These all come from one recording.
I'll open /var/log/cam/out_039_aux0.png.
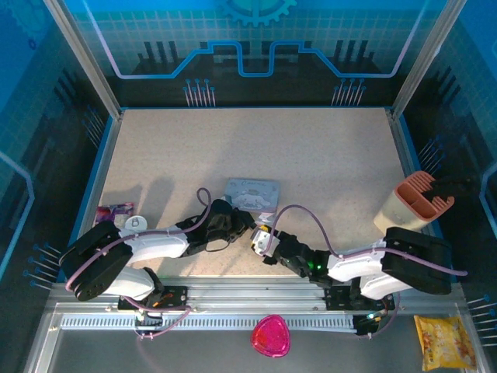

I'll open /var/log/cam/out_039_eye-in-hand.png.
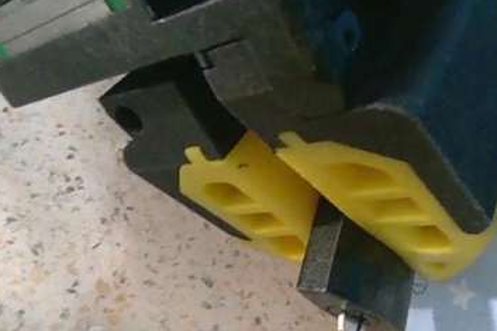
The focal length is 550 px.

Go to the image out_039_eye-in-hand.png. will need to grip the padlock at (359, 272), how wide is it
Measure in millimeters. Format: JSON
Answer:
{"answer_mm": 16}
